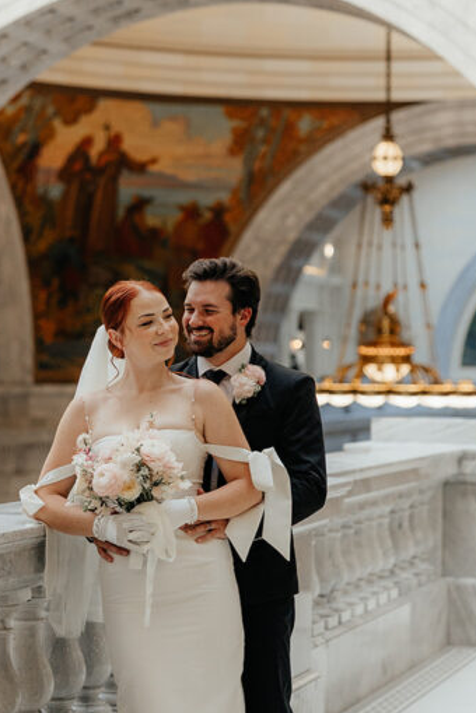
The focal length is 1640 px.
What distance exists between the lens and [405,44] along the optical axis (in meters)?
19.7

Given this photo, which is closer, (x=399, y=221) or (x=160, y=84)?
(x=160, y=84)

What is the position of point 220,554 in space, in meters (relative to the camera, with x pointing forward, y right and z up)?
(3.55, -0.04, -0.43)

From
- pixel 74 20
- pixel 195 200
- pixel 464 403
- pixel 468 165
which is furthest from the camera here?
pixel 468 165

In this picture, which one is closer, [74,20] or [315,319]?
[74,20]

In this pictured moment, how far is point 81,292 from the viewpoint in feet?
67.4

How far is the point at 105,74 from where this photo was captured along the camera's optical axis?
19.7 m

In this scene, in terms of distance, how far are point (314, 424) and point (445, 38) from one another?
8130 millimetres

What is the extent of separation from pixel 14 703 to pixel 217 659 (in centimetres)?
58

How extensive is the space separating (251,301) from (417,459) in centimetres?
346

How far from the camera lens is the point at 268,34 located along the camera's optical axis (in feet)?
65.9

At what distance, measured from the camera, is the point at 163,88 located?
2013 centimetres

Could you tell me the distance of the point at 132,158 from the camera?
67.4 feet

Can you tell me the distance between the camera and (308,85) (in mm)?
20465

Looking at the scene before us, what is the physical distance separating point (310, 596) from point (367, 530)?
1352 mm

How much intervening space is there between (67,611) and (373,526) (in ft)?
9.48

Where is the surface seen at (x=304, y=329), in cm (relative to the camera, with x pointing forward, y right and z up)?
(2706, 109, 45)

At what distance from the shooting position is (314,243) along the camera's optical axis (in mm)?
22255

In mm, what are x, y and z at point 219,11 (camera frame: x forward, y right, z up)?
(19584, -225, 4132)

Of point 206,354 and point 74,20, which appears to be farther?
point 74,20

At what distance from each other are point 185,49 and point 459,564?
13355 mm

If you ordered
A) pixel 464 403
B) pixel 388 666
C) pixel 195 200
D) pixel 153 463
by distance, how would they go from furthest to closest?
1. pixel 195 200
2. pixel 464 403
3. pixel 388 666
4. pixel 153 463

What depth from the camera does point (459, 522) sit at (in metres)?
7.70
